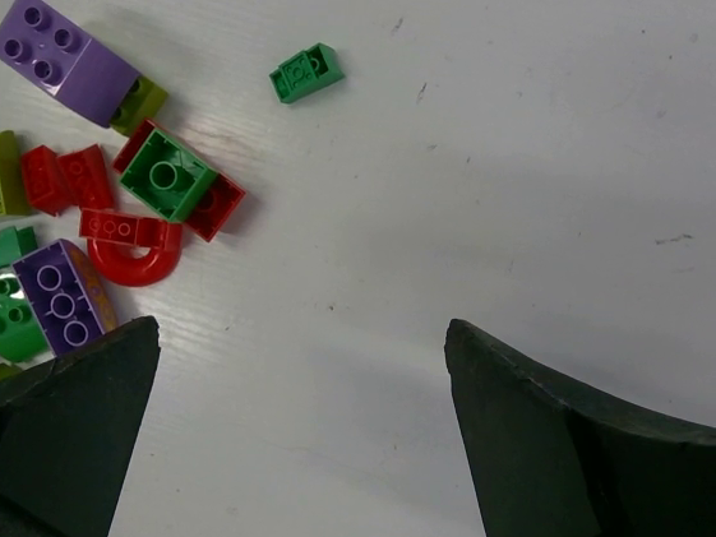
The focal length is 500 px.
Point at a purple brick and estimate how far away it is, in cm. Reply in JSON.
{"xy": [61, 59], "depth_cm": 21.5}
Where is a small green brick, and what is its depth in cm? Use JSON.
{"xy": [312, 69], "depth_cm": 24.5}
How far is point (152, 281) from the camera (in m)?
0.27
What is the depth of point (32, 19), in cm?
21.5
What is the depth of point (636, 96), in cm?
25.2
